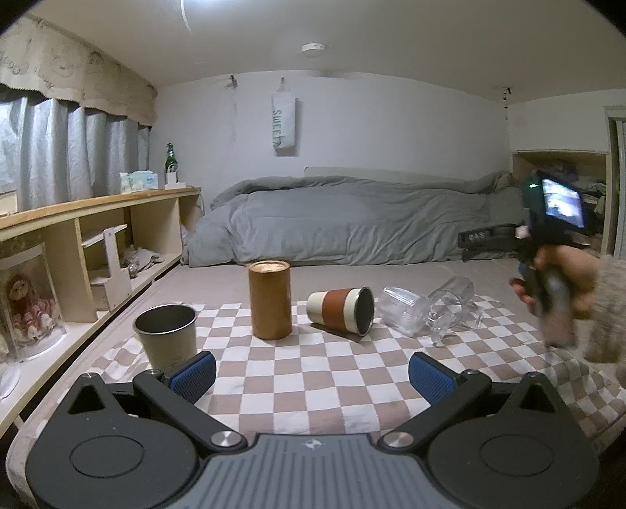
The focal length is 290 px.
grey duvet in view: yes
distance from camera to the grey metal cup: 29 cm
checkered cloth (x, y): (313, 376)
tall wooden cylinder pixel: (270, 300)
